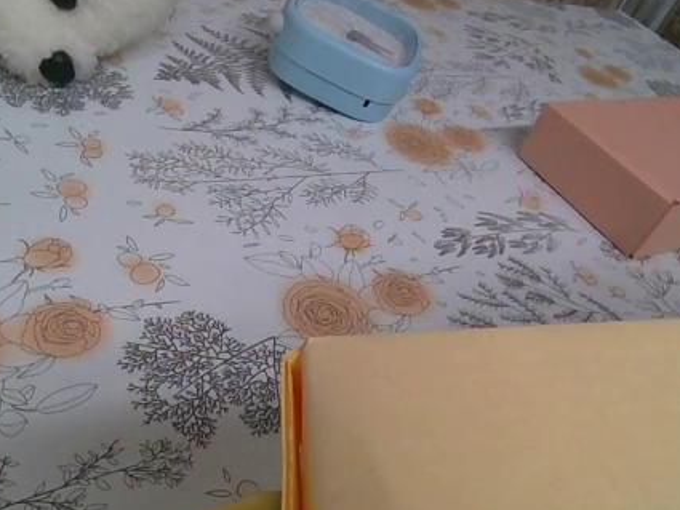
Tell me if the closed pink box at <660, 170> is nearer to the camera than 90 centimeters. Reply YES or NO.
YES.
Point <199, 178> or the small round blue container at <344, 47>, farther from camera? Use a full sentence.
Of point <199, 178> and the small round blue container at <344, 47>, the one with the larger depth is the small round blue container at <344, 47>.
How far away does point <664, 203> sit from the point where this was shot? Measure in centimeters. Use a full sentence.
Relative to the camera, point <664, 203> sits at a depth of 35.2 centimeters.
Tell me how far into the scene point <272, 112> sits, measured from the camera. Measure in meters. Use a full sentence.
Seen from the camera, point <272, 112> lies at a depth of 0.379 meters.
